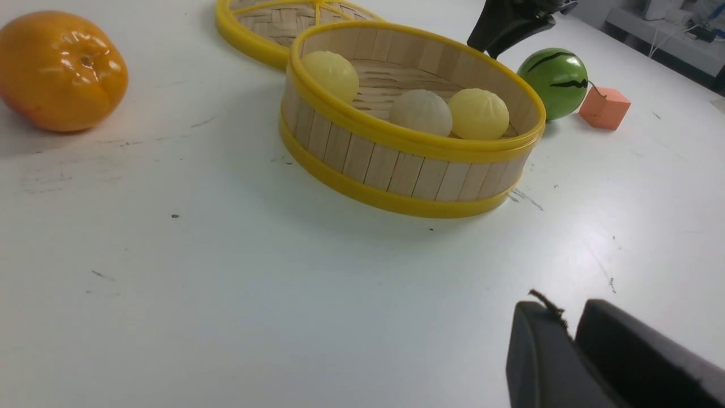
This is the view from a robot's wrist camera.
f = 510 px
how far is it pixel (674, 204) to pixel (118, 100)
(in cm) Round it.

That's roughly 50 centimeters.

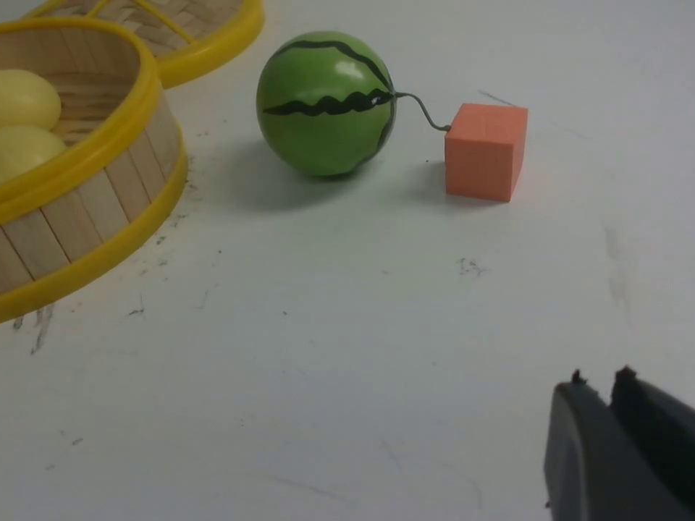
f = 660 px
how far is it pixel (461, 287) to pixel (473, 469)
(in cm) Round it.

That's roughly 9 centimeters.

